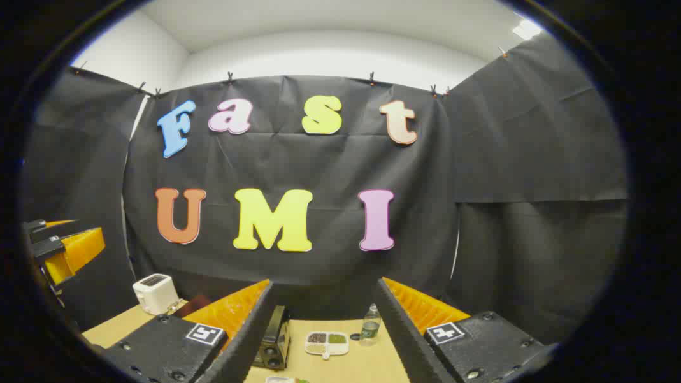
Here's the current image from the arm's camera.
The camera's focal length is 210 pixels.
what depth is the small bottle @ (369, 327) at Approximately 55.9 cm.
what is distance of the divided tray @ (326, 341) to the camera Approximately 57.4 cm.
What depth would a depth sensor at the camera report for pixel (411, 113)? Approximately 95.5 cm.
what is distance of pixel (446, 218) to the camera Approximately 87.5 cm.
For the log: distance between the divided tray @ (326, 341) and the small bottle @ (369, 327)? Approximately 19.0 cm.
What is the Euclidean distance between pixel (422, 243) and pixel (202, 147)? Approximately 113.5 cm.
